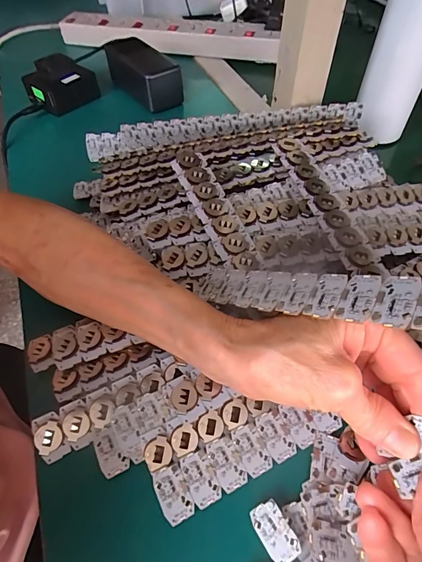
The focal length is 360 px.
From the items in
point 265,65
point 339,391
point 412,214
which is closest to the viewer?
point 339,391

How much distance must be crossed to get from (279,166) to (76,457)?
0.28m

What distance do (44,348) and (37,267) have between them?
6.1 centimetres

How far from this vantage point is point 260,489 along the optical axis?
222 mm

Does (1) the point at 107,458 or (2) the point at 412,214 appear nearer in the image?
(1) the point at 107,458

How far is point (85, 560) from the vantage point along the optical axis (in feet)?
0.69

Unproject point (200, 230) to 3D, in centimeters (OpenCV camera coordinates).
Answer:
(-0.9, -4.1, 28.7)

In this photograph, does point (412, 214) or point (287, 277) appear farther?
point (412, 214)

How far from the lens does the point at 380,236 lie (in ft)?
0.96

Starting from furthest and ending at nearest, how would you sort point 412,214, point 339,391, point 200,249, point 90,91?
point 90,91
point 412,214
point 200,249
point 339,391

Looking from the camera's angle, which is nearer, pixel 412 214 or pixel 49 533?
pixel 49 533

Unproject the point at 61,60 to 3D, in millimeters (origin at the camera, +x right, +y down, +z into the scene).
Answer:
(-202, -299, 487)

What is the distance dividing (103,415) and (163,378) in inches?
1.81

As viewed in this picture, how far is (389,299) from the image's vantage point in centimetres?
17.5

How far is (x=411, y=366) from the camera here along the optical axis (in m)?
0.19

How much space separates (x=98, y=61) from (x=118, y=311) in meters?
0.52

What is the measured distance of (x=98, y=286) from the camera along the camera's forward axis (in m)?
0.24

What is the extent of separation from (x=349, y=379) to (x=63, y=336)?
200mm

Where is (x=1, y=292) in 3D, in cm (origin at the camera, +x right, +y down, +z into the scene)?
(-73.3, 4.0, 126.0)

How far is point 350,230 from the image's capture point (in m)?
0.29

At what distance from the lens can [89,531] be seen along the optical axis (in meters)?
0.22

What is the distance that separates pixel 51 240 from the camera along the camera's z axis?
259 millimetres

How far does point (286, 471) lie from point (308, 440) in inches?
0.94
